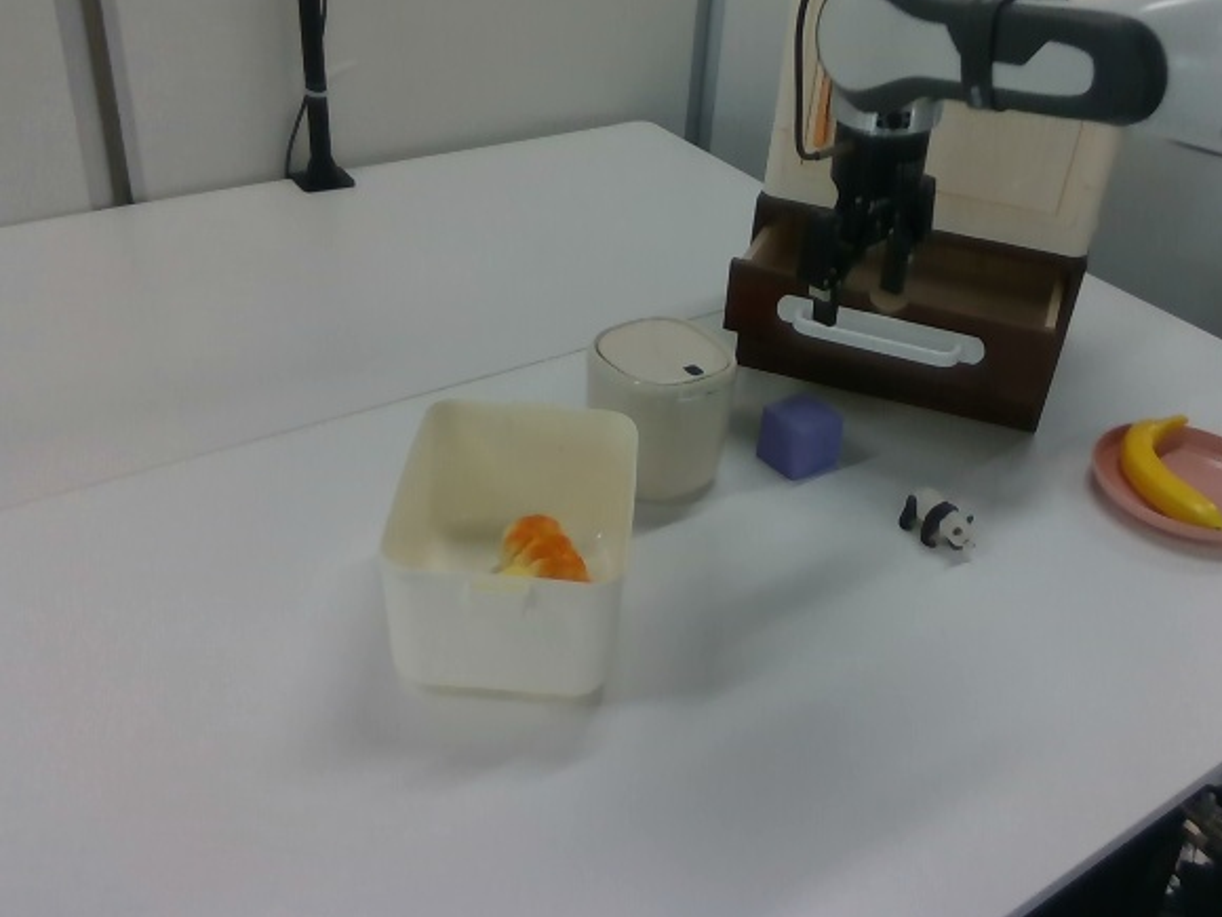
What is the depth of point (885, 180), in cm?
100.1
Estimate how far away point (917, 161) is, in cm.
100.2
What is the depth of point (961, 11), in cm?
76.5
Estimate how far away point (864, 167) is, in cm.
99.8
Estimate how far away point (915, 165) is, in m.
1.00
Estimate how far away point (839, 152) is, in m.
1.01
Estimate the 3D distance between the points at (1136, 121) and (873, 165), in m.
0.30
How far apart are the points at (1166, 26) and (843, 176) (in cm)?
35.0
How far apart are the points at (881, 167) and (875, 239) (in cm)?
7.9
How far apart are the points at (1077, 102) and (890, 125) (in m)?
0.26
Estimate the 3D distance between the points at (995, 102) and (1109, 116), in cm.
7.4
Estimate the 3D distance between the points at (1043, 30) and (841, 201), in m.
0.31
